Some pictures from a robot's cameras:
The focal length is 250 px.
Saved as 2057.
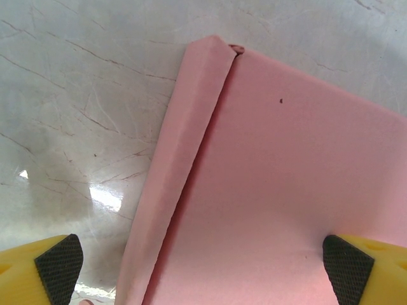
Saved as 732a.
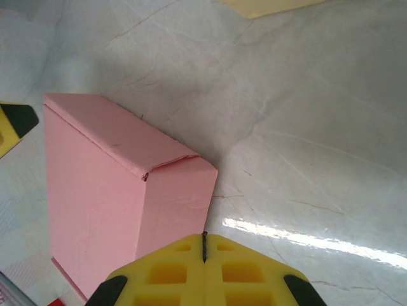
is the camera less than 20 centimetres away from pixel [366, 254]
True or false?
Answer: true
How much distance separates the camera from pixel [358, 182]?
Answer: It's 10.4 centimetres away.
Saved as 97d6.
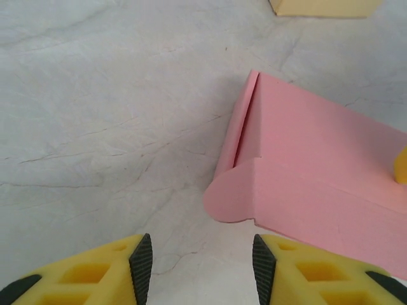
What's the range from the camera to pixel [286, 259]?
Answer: Pixel [286, 259] sits about 6.9 centimetres away.
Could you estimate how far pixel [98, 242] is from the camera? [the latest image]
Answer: Depth: 16.4 centimetres.
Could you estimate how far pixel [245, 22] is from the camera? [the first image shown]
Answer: Looks like 9.3 centimetres.
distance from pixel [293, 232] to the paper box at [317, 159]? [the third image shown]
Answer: approx 5.5 centimetres
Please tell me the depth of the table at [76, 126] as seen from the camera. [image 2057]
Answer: Close to 9.2 centimetres.
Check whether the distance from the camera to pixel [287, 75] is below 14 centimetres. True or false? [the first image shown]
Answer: true
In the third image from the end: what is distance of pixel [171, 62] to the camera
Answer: Approximately 9.2 centimetres.
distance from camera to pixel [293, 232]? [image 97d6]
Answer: It's roughly 11.1 centimetres from the lens.
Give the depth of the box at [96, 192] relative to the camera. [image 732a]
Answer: I'd say 14.1 centimetres.
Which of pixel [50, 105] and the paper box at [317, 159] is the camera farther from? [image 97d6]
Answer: Pixel [50, 105] is the more distant one.
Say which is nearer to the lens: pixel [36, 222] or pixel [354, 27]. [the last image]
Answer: Pretty sure it's pixel [36, 222].
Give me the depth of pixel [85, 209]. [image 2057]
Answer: Depth: 10.5 centimetres.
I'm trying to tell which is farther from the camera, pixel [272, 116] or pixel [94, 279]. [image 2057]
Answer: My answer is pixel [94, 279].
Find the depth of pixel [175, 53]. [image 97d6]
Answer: Roughly 23.7 centimetres from the viewpoint.
